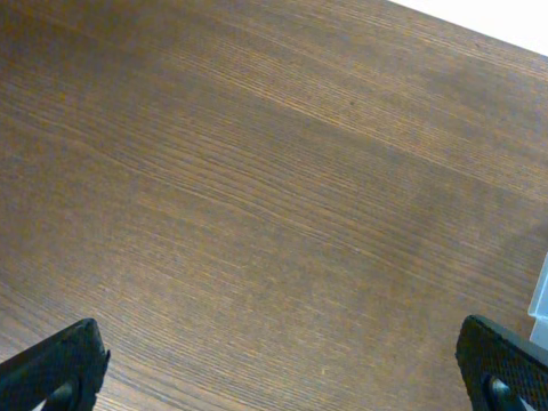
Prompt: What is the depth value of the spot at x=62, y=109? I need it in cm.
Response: 33.6 centimeters or so.

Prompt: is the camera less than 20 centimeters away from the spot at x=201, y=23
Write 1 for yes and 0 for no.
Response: 0

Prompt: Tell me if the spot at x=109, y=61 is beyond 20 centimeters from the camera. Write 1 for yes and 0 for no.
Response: 1

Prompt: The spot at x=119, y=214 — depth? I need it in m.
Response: It's about 0.316 meters away.

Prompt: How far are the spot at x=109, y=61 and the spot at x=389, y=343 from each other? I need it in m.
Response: About 0.350 meters.

